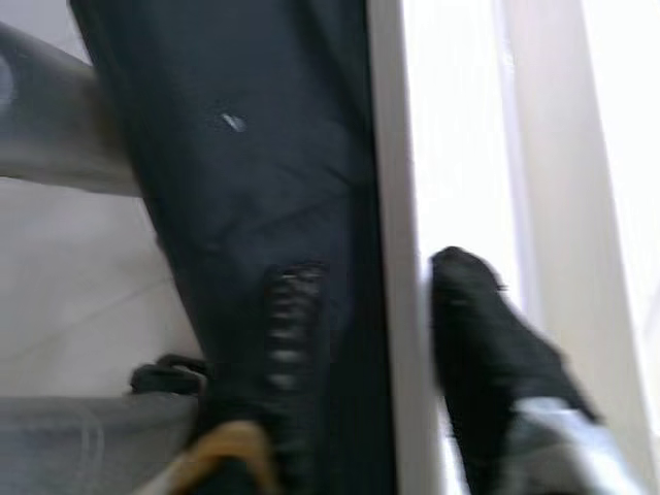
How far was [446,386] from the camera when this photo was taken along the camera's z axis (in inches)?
3.08

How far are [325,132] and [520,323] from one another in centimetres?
8.1

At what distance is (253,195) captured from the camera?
0.12 m

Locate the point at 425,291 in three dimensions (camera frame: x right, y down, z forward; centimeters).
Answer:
(2.1, 1.1, 9.1)

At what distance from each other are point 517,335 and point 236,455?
4.5cm

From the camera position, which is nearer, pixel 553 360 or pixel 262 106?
pixel 553 360

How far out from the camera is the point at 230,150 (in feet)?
0.39

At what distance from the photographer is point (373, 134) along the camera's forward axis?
125mm

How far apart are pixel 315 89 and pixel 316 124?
0.46 inches

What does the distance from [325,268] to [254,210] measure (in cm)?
3.4

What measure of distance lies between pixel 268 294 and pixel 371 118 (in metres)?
0.07

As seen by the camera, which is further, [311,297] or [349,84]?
[349,84]

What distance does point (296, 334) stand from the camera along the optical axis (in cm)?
6.6

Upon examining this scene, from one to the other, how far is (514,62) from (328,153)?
3.29 inches

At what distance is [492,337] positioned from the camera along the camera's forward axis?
6.5cm

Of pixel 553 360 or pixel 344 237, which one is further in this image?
pixel 344 237

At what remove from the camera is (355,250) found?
0.12m

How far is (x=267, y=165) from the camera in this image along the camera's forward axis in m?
0.12

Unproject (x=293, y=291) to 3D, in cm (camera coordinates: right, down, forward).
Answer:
(-0.7, 0.9, 7.7)

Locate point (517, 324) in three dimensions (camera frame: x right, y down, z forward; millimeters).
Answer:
(30, 13, 68)

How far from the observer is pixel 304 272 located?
86 mm
